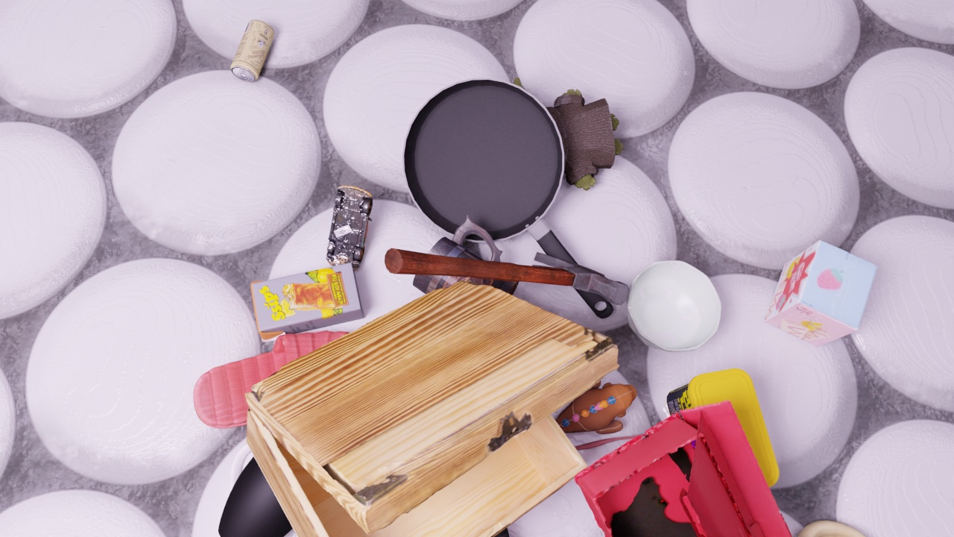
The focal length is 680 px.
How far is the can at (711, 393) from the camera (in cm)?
79.6
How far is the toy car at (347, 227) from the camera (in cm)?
87.4
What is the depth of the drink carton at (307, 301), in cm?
84.3
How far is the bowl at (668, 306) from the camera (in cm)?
86.1
